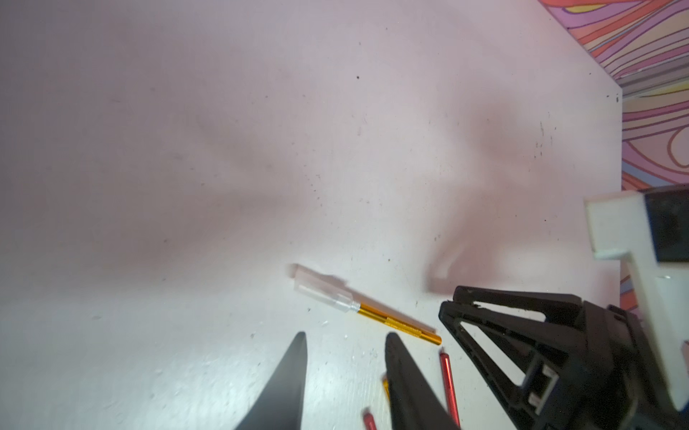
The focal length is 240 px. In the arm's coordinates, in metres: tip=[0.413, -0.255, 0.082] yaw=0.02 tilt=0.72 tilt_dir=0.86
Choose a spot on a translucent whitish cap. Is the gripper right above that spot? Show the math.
Translucent whitish cap: at (309, 284)
Spot straight below the gripper: (292, 301)
Offset right in the image ≈ 0.011 m
Offset up in the image ≈ 0.009 m
Image right, in the arm's axes = (cos(yaw), sin(yaw)) = (cos(0.02), sin(0.02)) = (1.000, 0.020)
Image up, in the arm's axes = (-sin(yaw), cos(yaw)) = (-0.020, 1.000)
Move = offset right · image right + offset up · image up = 0.011 · (1.000, 0.020) + 0.009 · (-0.020, 1.000) = (0.011, 0.009) m
Target = tip + move = (0.413, -0.255) + (0.011, 0.009) = (0.424, -0.246) m
Length of the move = √(0.011² + 0.009²) = 0.014 m
Lined up (within 0.02 m)? 0.014 < 0.02, so yes
